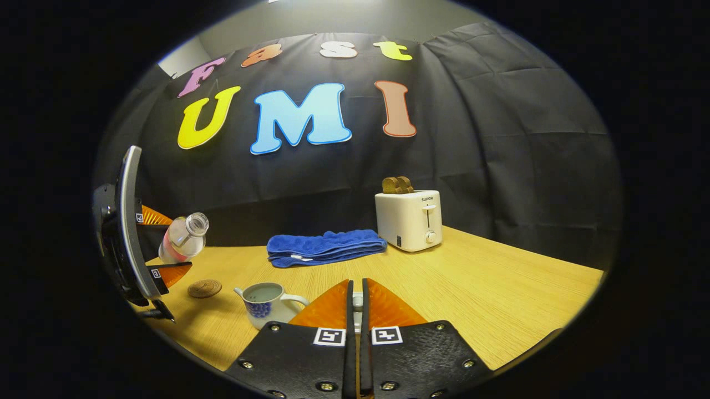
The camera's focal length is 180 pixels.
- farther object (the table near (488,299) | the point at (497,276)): the point at (497,276)
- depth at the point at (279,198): 57 centimeters
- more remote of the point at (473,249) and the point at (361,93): the point at (361,93)
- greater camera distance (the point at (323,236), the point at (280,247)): the point at (323,236)
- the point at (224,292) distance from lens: 24 centimeters
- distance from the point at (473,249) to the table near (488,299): 21 centimeters
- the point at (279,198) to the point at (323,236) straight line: 21 centimeters
